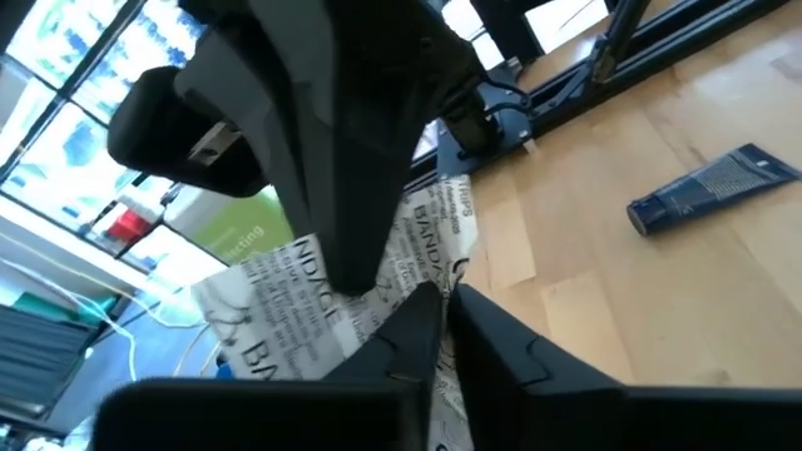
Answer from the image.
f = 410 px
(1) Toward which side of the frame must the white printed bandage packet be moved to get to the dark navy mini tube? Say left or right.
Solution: right
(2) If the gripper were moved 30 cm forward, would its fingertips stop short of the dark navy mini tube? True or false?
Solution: false
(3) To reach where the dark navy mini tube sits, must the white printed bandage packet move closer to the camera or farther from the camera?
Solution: farther
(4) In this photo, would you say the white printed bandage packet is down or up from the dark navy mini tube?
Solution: down
